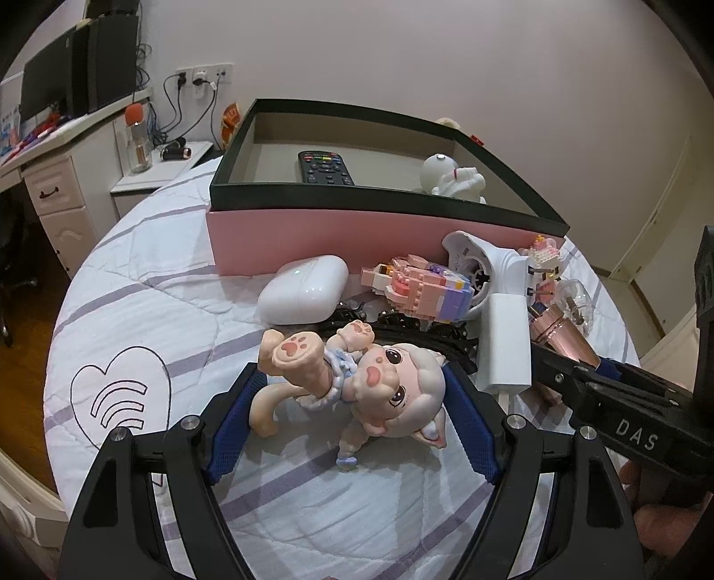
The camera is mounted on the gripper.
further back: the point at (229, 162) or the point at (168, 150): the point at (168, 150)
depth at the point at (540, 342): 129 mm
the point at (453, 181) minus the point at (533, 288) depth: 72 mm
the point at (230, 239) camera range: 134 mm
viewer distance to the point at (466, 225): 159 mm
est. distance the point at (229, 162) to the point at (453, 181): 175 mm
